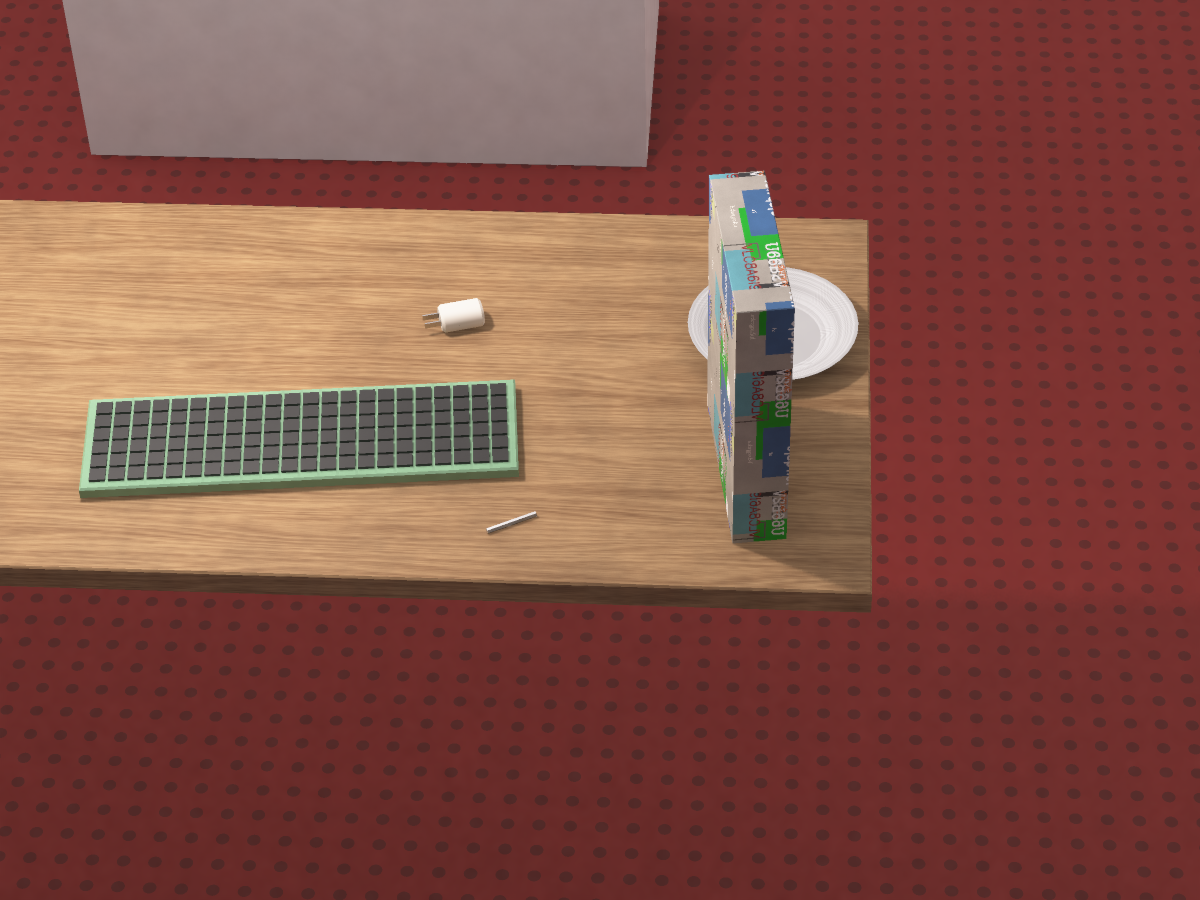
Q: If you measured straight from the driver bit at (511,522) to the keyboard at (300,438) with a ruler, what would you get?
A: 0.24 m
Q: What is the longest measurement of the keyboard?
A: 0.43 m
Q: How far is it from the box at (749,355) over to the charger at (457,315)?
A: 0.48 m
